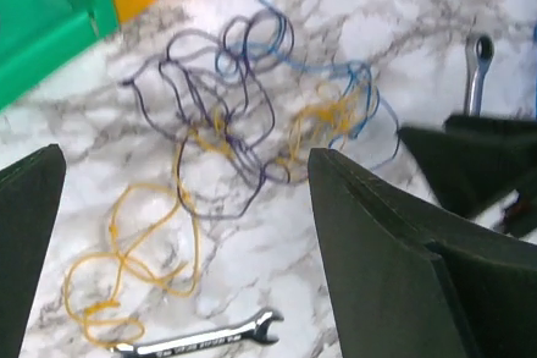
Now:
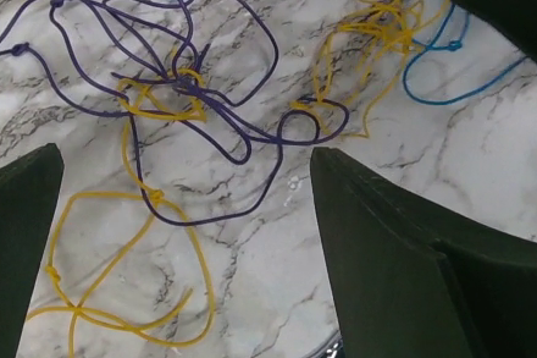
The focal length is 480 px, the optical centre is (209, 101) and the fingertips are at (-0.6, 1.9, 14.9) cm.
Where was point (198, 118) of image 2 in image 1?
[220, 151]
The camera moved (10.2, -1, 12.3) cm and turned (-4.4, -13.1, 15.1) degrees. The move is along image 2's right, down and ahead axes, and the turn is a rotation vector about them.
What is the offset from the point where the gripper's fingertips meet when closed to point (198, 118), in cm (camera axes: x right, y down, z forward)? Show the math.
In image 1: (220, 151)
Lens distortion: small
Without the rotation = (220, 151) rotated by (4.4, 13.1, -15.1) degrees = (339, 96)
Parallax in x = 339 - 198 = 141 px
Pixels from centre = 339 - 209 = 130 px
Depth = (focal length * move right - pixels from centre * move ahead) / parallax = (480 * 10.2 - 130 * 12.3) / 141 = (4896 - 1599) / 141 = 3297 / 141 = 23.4 cm
Right of the camera = (x - centre x) * depth / focal length = (198 - 209) * 23.4 / 480 = -0.5 cm
Down from the camera = (y - centre y) * depth / focal length = (118 - 101) * 23.4 / 480 = 0.8 cm
Offset = (right, down, depth) - fingertips = (-0.5, 0.8, 23.4) - (-0.6, 1.9, 14.9) = (0.1, -1.1, 8.5) cm
Would the fingertips close on that exact spot? no
